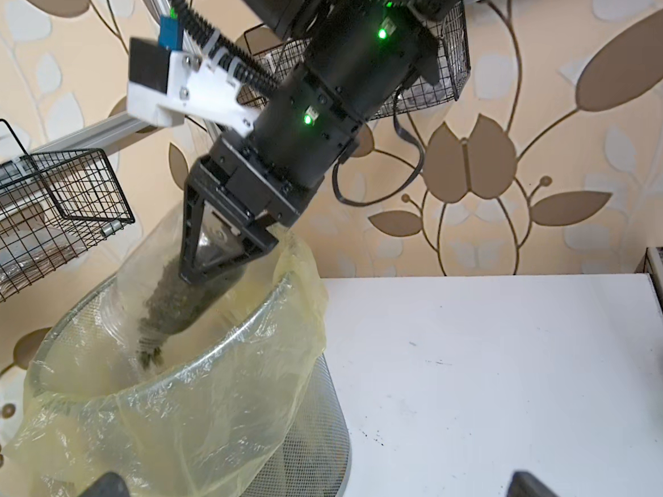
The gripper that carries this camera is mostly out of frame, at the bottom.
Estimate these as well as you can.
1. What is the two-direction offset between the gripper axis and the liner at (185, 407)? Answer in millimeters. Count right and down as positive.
-90, 104
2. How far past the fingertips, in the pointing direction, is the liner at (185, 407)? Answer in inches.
5.2
